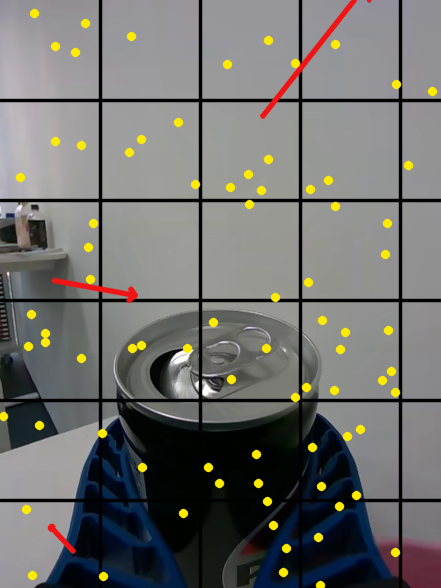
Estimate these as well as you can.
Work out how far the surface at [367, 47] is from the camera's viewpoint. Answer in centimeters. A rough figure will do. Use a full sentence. Looking through the camera, the surface at [367, 47] is about 33 cm away.
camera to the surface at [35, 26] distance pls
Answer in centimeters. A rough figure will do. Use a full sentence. Judging by eye, the surface at [35, 26] is 124 cm from the camera.
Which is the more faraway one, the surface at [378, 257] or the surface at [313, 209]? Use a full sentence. In this photo, of the surface at [378, 257] and the surface at [313, 209], the more distant one is the surface at [313, 209].
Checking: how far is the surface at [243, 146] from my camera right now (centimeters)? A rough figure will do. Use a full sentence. In this image, the depth of the surface at [243, 146] is roughly 48 cm.
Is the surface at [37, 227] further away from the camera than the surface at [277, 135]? yes
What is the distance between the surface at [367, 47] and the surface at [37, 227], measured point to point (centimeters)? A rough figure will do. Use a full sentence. The vector from the surface at [367, 47] to the surface at [37, 227] has a length of 148 cm.
